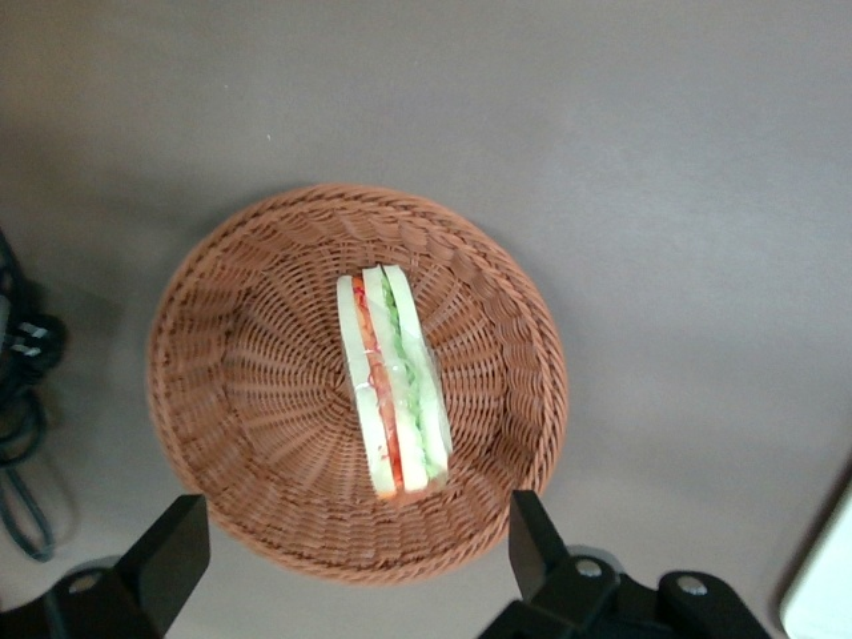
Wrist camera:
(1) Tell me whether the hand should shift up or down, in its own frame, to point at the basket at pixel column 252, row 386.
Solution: down
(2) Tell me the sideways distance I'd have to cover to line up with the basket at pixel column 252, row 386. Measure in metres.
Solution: left 0.124 m
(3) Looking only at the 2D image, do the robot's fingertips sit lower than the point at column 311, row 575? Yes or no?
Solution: no
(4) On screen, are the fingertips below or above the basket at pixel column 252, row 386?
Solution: below
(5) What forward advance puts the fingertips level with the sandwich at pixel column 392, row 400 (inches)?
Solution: 5.5 in
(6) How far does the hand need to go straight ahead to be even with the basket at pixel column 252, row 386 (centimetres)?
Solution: 23.5 cm
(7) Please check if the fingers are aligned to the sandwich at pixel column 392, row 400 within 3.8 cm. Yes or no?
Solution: yes
